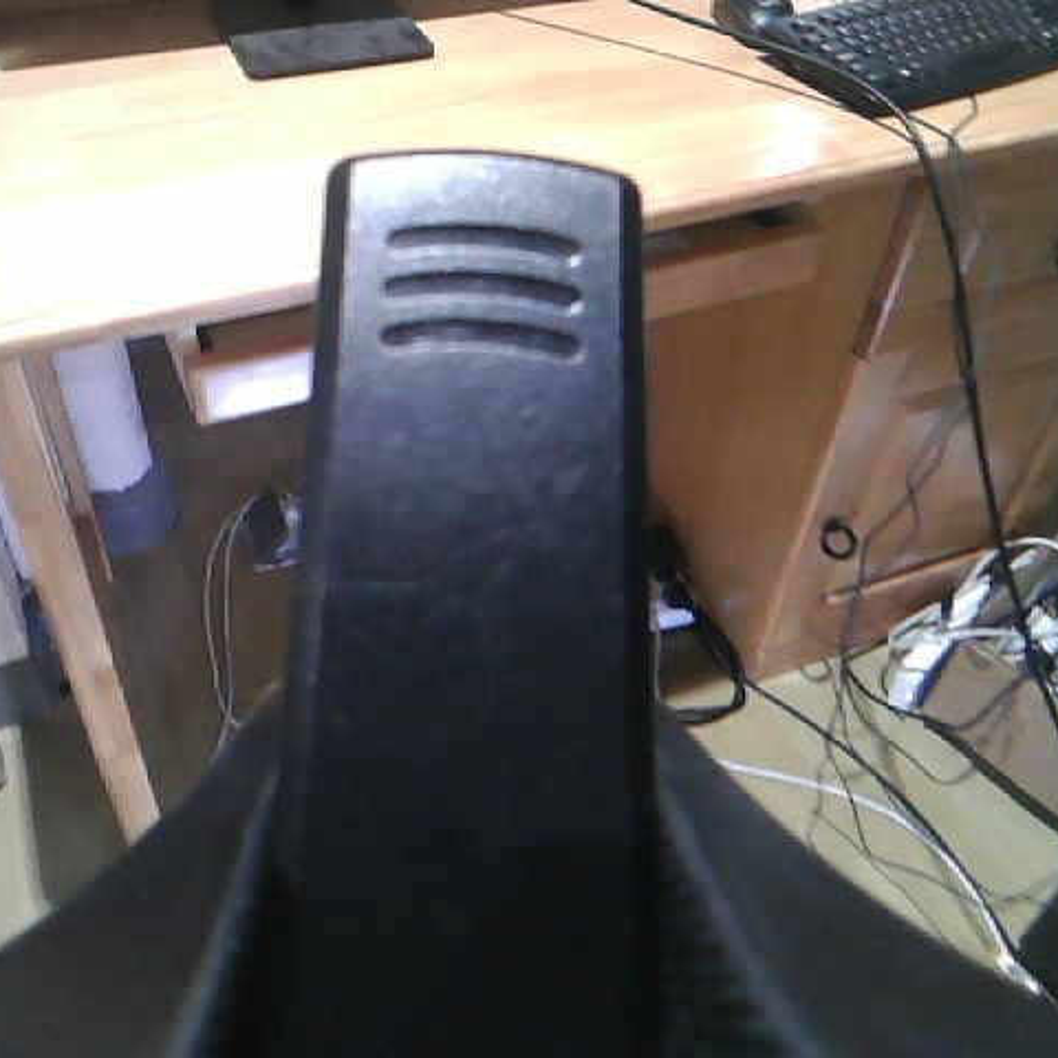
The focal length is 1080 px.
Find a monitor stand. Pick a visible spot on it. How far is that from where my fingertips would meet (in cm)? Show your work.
Where the fingertips would meet: at (457, 750), depth: about 12.0 cm
Monitor stand: at (278, 38), depth: about 99.4 cm
Forward = object depth - fingertip depth = 99.4 - 12.0 = 87.4 cm
Right of the fingertips: about -16.1 cm
Down from the fingertips: about -43.1 cm
Total distance = sqrt(forward^2 + right^2 + down^2) = sqrt(87.4^2 + (-16.1)^2 + (-43.1)^2) = 98.8 cm
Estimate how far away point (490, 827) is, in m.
0.09
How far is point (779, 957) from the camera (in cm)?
7.5
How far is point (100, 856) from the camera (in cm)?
119.6
